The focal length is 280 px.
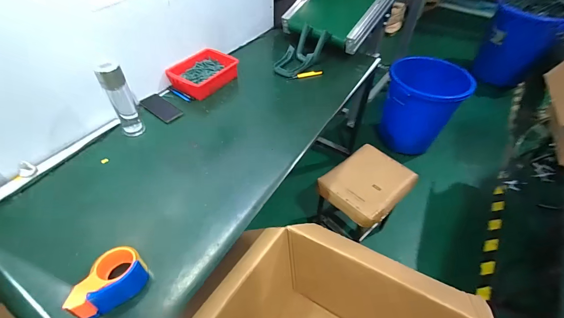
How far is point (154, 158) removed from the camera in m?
0.924

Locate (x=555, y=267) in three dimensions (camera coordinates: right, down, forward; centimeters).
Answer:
(96.2, 38.1, 98.4)

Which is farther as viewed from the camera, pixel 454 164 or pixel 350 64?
pixel 454 164

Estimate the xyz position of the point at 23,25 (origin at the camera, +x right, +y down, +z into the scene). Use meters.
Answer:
(-0.665, -0.342, 0.720)

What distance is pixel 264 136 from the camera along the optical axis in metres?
1.170

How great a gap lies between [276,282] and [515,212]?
1367mm

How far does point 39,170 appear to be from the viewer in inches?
32.79

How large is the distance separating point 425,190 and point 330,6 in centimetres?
159.9

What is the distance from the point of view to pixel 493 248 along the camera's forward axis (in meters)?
1.384

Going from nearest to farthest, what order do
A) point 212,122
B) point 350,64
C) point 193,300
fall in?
point 193,300, point 212,122, point 350,64

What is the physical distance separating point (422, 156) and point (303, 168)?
2.368ft

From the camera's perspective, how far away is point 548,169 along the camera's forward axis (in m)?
1.652

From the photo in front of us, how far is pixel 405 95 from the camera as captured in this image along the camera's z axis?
1541mm

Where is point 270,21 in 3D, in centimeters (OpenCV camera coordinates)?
(-6.1, -71.5, 145.6)

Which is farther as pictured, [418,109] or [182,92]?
[418,109]

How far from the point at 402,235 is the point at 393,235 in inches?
1.81

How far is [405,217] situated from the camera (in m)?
1.593

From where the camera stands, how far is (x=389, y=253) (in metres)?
1.422

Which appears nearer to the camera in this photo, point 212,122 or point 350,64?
point 212,122

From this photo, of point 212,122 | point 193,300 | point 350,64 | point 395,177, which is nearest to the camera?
point 193,300

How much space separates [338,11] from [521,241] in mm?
1937

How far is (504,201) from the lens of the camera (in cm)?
155.1

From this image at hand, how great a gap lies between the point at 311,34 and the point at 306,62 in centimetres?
15.5
